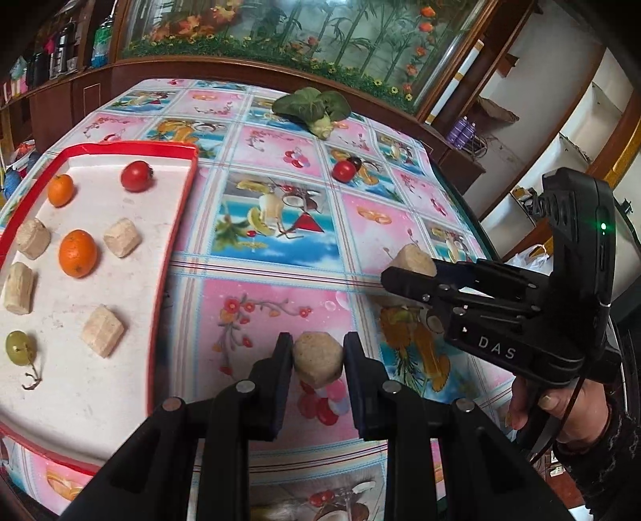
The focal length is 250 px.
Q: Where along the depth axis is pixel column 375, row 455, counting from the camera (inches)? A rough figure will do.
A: Pixel column 375, row 455 appears at a camera distance of 6 inches.
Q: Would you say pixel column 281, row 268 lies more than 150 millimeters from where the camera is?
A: Yes
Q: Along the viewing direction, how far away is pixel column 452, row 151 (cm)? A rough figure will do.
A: Relative to the camera, pixel column 452, row 151 sits at a depth of 119 centimeters.
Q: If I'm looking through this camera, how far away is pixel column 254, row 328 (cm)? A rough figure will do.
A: Along the camera's viewing axis, pixel column 254, row 328 is 17 centimeters out.
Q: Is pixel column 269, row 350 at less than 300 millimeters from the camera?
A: Yes
